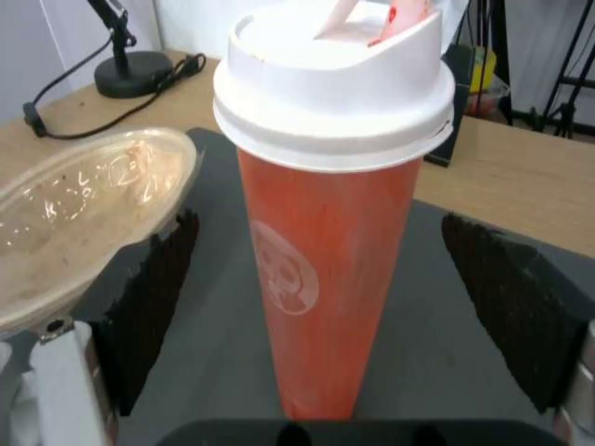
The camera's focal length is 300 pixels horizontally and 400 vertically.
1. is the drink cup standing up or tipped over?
the cup is standing upright.
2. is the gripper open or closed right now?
it's open
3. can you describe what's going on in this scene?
a tall takeaway cup with a red body and a white lid stands on a dark grey surface between two black gripper fingers. to the left there's a shallow cream-coloured dish with something shiny and clear in it. behind them is a light wooden tabletop with a black round-based stand and a cable on it.
4. Estimate how far from the lens the cup @ x=328, y=247 is. Use inches. Answer in JSON.
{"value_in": 3.8}
5. In terms of distance to the camera, which is greater: the surface at x=479, y=195 or the surface at x=265, y=181? Answer in JSON.
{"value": "surface at x=479, y=195"}
6. In three-dimensional space, how far apart are the cup @ x=328, y=247 and the surface at x=530, y=74? Use inches. Answer in JSON.
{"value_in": 124.7}
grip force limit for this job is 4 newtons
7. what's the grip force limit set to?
4 newtons
